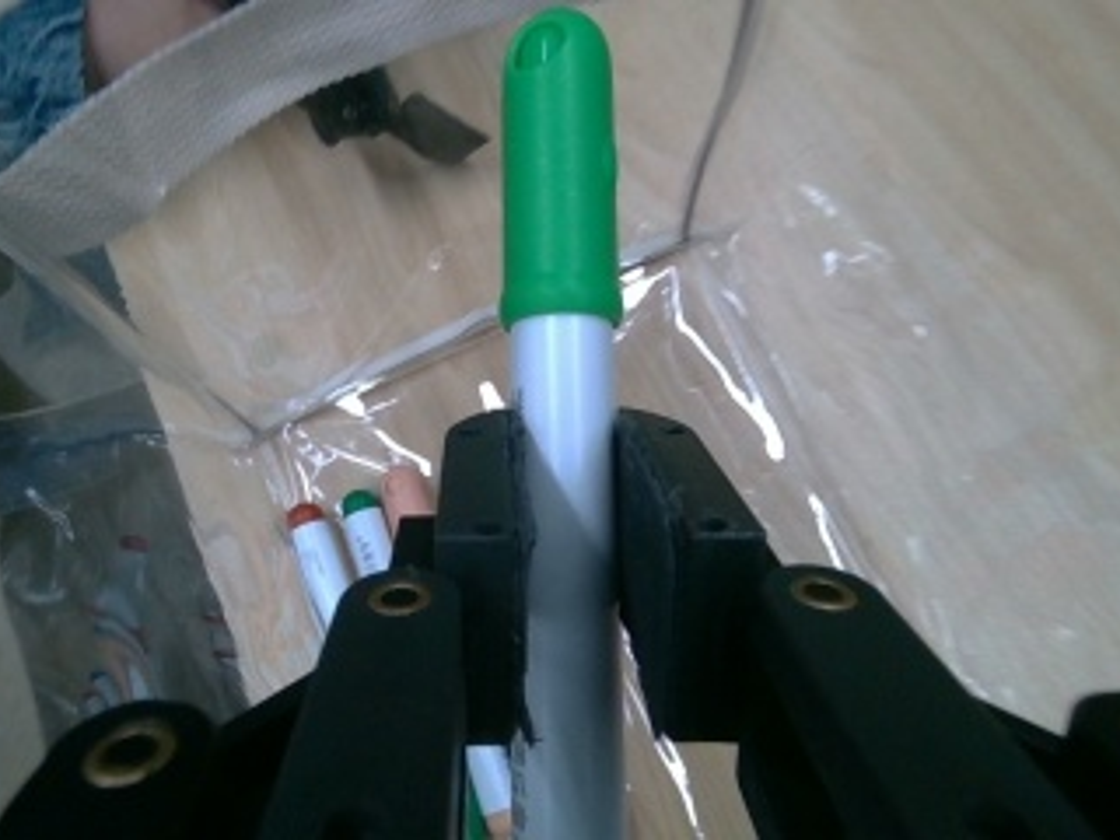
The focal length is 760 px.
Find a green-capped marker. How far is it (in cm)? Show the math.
Location: (558, 85)
Edge pixels: (504, 169), (612, 165)
Span in pixels = √((612 - 504)² + (169 - 165)²) = 108 px
Real span ≈ 1.7 cm
Distance from the camera = focal length · real span / span in pixels = 760 · 1.7 / 108 = 12.0 cm
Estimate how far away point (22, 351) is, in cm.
35.4
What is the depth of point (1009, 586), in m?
0.273
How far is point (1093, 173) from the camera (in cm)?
31.7
